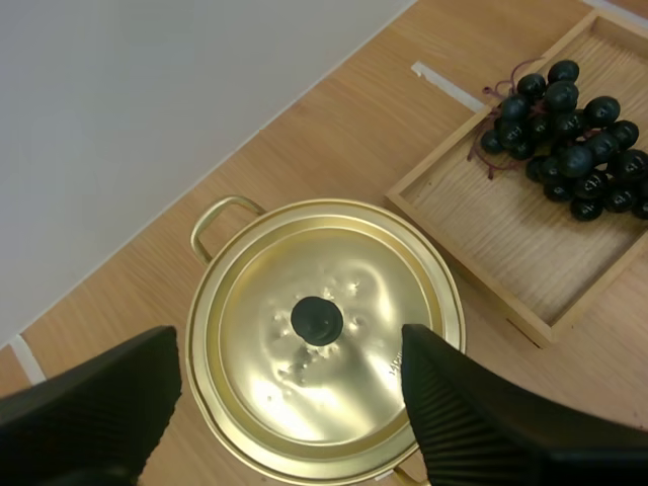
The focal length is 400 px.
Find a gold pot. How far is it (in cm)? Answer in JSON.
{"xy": [305, 301], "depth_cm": 21.8}
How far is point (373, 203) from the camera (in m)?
0.34
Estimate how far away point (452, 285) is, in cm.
23.4
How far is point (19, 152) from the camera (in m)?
0.25
